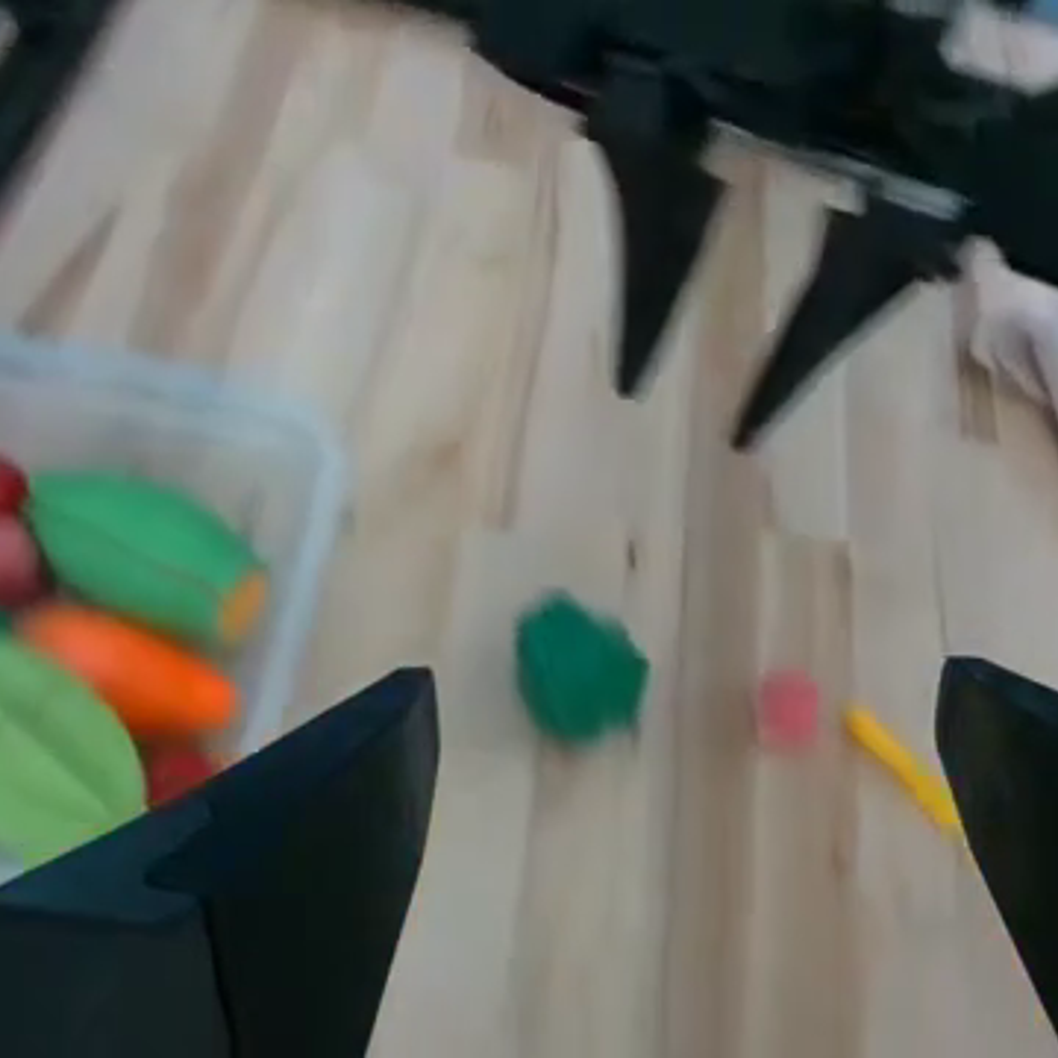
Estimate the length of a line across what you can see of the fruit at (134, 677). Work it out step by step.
True size: about 7.3 cm
Edge pixels: (22, 615), (219, 725)
Size in pixels = sqrt((219 - 22)^2 + (725 - 615)^2) = 226 px
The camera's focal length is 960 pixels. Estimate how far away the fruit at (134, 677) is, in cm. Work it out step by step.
Distance from the camera = focal length * true size / size in pixels = 960 * 7.3 / 226 = 31.0 cm
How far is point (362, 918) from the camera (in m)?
0.08
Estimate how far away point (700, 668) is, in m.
0.39
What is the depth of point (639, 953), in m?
0.34
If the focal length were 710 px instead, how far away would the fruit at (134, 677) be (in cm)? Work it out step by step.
Distance from the camera = focal length * true size / size in pixels = 710 * 7.3 / 226 = 22.9 cm
